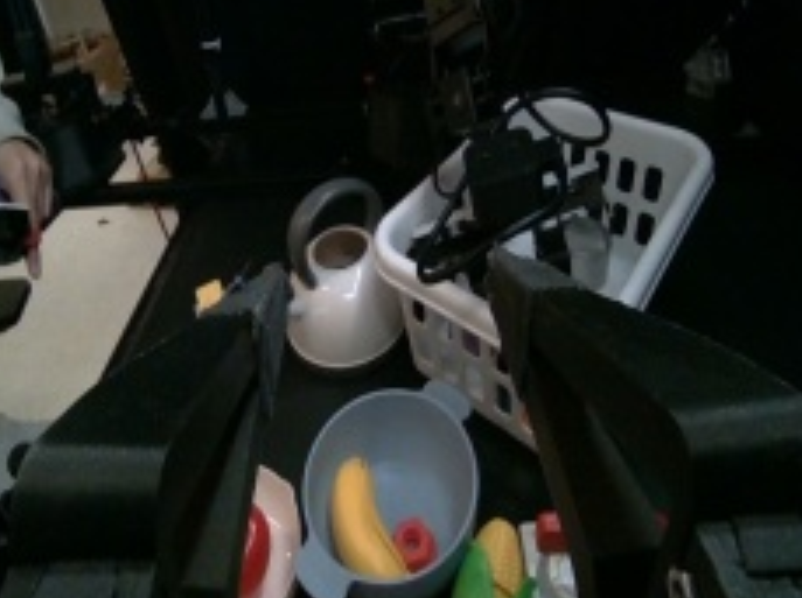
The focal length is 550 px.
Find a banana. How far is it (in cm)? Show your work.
Location: (365, 543)
Opposite edges: (333, 532), (380, 516)
Size in pixels = √((380 − 333)² + (532 − 516)²) = 50 px
True size ≈ 3.3 cm
Distance = focal length × true size ÷ size in pixels = 550 × 3.3 ÷ 50 = 36.3 cm
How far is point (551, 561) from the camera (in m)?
0.337
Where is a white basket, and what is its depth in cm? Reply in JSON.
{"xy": [656, 176], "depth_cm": 55.1}
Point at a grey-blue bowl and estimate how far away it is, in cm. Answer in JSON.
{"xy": [418, 449], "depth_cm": 43.1}
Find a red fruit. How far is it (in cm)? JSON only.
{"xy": [415, 540], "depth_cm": 39.0}
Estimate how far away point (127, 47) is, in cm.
82.0
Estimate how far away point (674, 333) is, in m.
0.093
